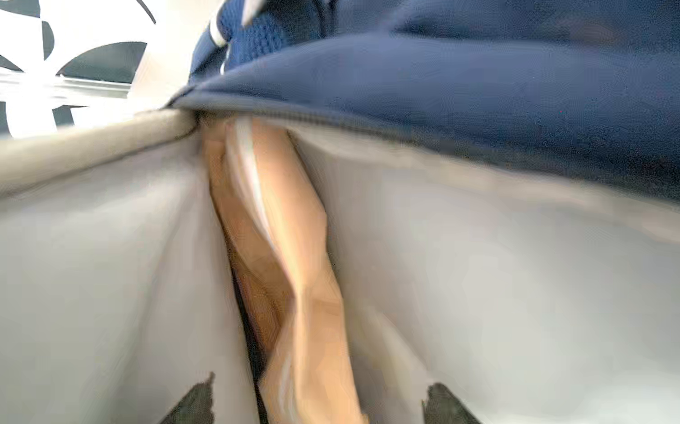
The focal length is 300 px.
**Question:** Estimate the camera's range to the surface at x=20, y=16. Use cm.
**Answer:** Around 41.2 centimeters.

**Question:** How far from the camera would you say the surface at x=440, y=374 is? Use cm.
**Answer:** Around 14.0 centimeters.

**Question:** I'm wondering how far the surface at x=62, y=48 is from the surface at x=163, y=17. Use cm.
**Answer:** 18.9 centimeters

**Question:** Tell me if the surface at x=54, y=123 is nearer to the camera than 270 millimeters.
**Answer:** No.

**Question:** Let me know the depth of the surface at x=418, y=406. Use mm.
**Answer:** It's 148 millimeters away.

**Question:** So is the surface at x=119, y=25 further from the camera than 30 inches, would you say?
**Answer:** No.

